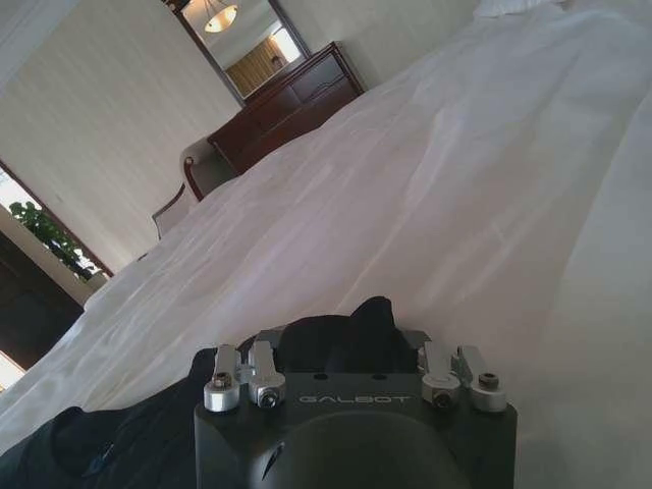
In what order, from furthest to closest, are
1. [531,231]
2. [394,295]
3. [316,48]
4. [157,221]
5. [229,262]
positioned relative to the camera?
[157,221] > [316,48] > [229,262] > [394,295] > [531,231]

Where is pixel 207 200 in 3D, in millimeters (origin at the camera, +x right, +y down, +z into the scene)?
(-405, -166, 1411)

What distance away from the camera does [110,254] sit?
420.7 cm

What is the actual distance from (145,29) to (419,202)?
361.3 centimetres

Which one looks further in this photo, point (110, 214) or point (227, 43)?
point (110, 214)

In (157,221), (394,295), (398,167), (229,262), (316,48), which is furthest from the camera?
(157,221)

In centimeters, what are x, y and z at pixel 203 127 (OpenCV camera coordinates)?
(-103.5, -104.0, 346.9)

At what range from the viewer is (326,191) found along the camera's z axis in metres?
0.522

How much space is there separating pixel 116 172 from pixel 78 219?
2.442 feet

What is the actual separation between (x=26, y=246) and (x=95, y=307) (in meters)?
4.620

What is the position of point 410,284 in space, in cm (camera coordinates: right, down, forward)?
(5.4, 2.3, 24.5)

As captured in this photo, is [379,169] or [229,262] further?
[229,262]

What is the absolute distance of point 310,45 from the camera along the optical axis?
3.069 meters

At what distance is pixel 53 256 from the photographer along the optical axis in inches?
185.12

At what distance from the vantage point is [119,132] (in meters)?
3.580

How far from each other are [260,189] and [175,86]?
9.710 feet

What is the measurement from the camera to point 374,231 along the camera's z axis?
1.127 ft

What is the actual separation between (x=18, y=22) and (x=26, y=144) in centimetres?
104.8

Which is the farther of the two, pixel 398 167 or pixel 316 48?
pixel 316 48

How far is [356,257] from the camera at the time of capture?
32.8 centimetres

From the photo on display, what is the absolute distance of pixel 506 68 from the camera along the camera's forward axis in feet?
1.533

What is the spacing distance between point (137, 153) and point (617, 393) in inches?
160.00

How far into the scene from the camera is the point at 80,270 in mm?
4673
